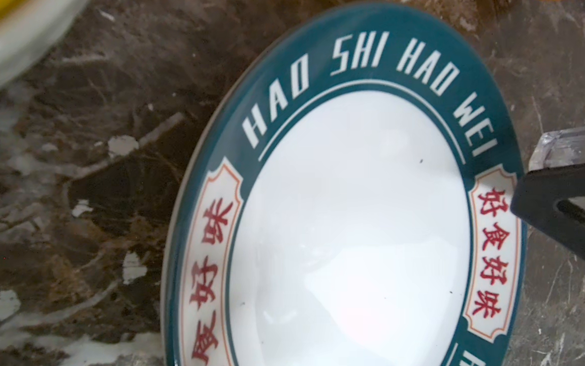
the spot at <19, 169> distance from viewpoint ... 9.1 centimetres
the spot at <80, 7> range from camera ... 10.1 centimetres
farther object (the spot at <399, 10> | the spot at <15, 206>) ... the spot at <399, 10>
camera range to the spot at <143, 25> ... 11.2 centimetres
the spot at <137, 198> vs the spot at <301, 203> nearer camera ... the spot at <137, 198>
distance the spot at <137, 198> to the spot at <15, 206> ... 3.5 centimetres
